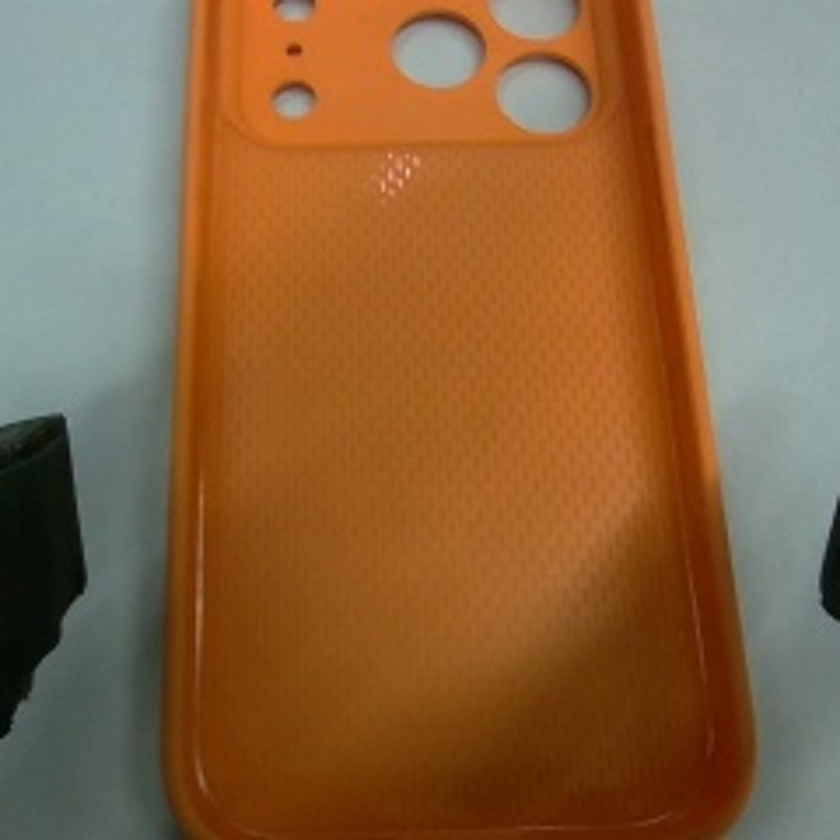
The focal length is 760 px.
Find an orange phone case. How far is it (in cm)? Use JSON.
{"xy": [456, 673], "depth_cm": 10.5}
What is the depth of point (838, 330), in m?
0.12
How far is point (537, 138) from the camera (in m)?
0.13
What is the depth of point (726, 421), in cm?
11.7
